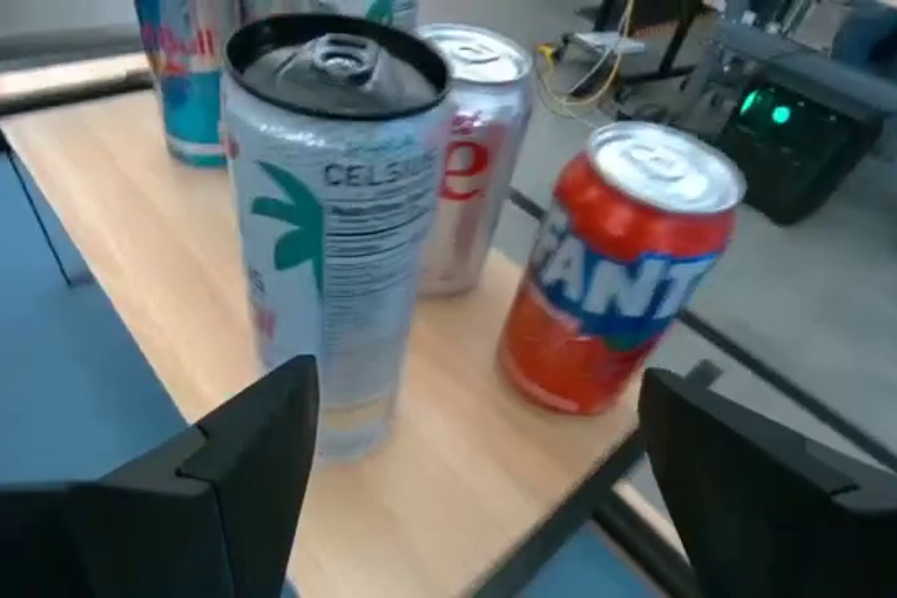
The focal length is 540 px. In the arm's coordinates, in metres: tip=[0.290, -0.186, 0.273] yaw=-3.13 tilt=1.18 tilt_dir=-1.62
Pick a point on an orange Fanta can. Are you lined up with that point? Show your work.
Orange Fanta can: at (628, 284)
Spot straight below the gripper: (419, 595)
Offset right in the picture ~ 0.059 m
Offset up in the picture ~ 0.072 m
Picture right, in the arm's axes = (cos(yaw), sin(yaw)) = (cos(-3.13), sin(-3.13)) = (-1.000, -0.012)
Picture up, in the arm's axes = (-sin(yaw), cos(yaw)) = (0.012, -1.000)
Move = offset right * picture right + offset up * picture up = 0.059 * (-1.000, -0.012) + 0.072 * (0.012, -1.000) = (-0.058, -0.073) m
Target = tip + move = (0.290, -0.186) + (-0.058, -0.073) = (0.232, -0.259) m
Length of the move = sqrt((-0.058)**2 + (-0.073)**2) = 0.093 m
Lined up (within 0.02 m)? 0.093 >= 0.02, so no
